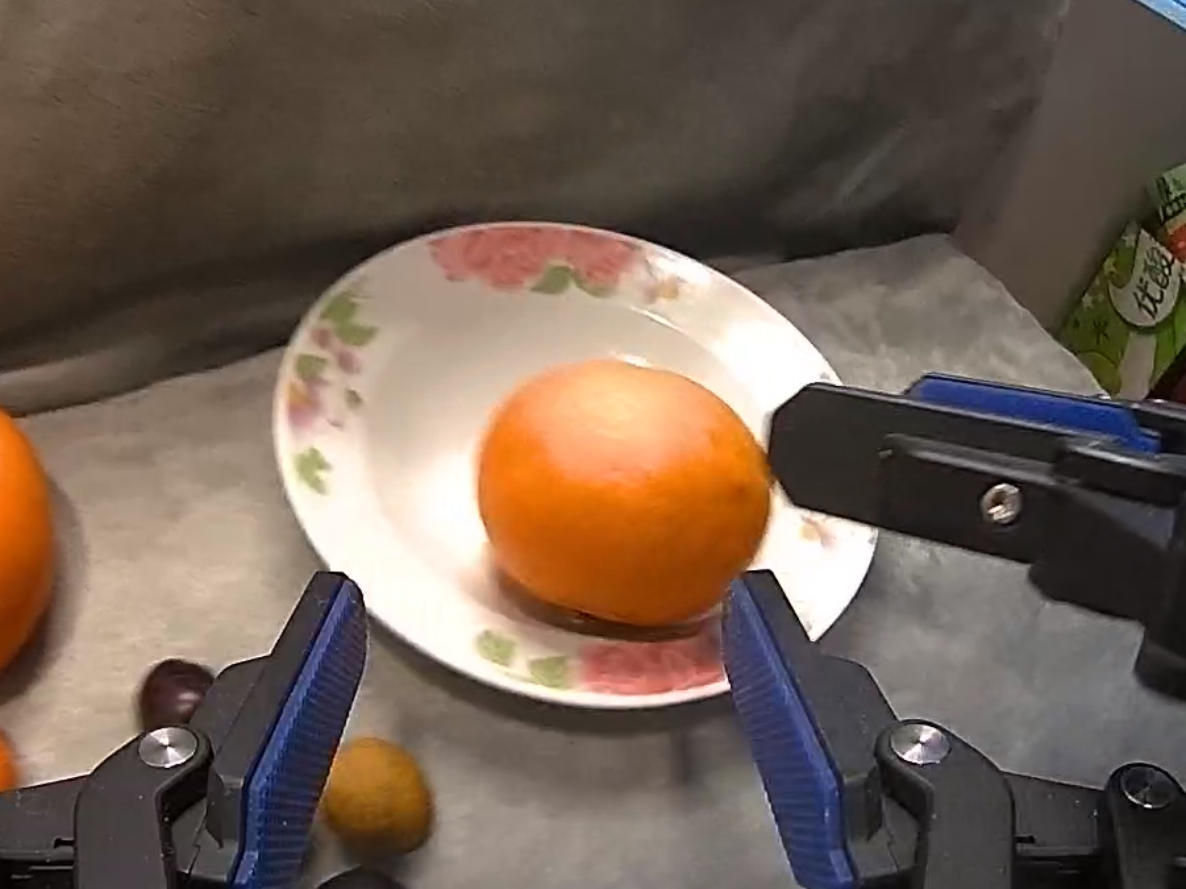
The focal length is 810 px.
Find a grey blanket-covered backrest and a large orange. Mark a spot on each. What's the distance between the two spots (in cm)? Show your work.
Grey blanket-covered backrest: at (24, 54), depth ≈ 16.0 cm
Large orange: at (624, 489), depth ≈ 16.2 cm
Offset in the image plane ≈ 17.9 cm
Depth offset = 16.2 − 16.0 = 0.2 cm
Distance = √(offset in the image plane² + depth offset²) = √(17.9² + 0.2²) = 17.9 cm
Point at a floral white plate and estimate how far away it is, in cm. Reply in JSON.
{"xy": [398, 369], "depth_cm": 24.7}
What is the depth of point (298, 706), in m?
0.086
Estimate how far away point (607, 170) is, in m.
0.291
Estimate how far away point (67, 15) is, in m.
0.159
